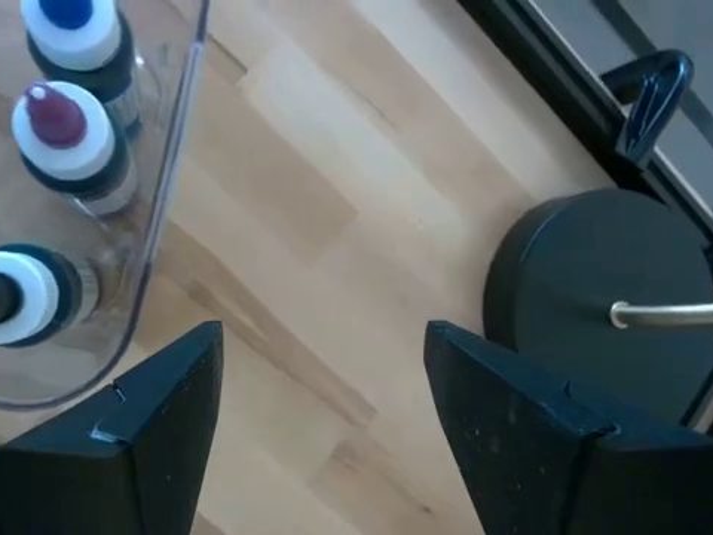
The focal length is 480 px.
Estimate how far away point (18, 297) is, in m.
0.14
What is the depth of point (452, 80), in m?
0.29
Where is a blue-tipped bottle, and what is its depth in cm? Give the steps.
Pixel: (79, 28)
Opposite edges: (42, 72), (134, 62)
Apparent size = sqrt((134 - 42)**2 + (72 - 62)**2) = 93 px
Physical size ~ 3.0 cm
Distance = focal length * physical size / apparent size = 480 * 3.0 / 93 = 15.5 cm
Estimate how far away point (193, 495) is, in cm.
8.5
